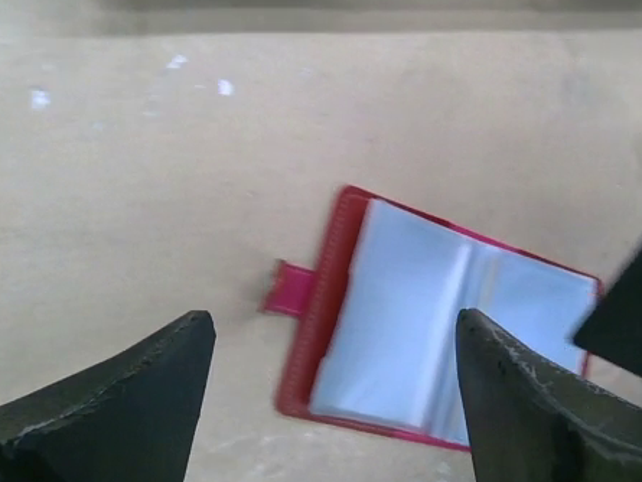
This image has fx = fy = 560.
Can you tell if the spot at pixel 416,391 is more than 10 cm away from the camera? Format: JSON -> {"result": true}
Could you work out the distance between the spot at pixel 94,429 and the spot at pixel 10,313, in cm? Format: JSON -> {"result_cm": 15.5}
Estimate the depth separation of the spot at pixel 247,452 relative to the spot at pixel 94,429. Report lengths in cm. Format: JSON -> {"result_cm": 15.6}
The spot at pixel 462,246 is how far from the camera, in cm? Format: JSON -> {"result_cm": 26.7}
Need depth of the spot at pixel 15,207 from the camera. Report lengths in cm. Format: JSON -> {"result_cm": 21.7}
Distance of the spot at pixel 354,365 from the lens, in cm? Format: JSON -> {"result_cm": 24.8}
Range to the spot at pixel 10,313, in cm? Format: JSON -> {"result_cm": 21.6}
